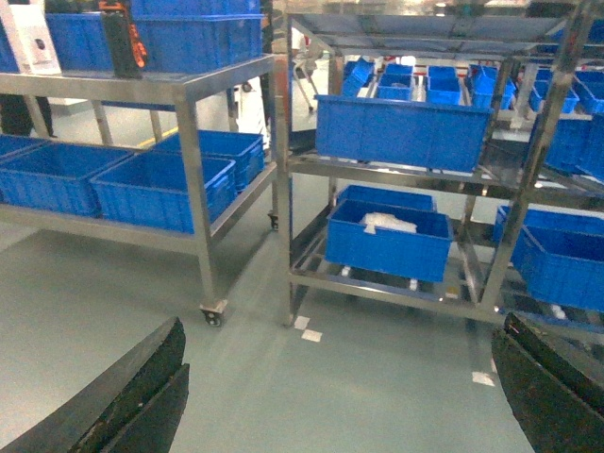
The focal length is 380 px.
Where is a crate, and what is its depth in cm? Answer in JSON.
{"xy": [411, 255], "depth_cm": 129.1}
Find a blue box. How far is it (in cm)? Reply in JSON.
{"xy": [420, 134], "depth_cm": 104.9}
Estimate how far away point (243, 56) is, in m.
1.449
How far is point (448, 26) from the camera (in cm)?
96.3
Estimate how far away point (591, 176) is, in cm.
109.5
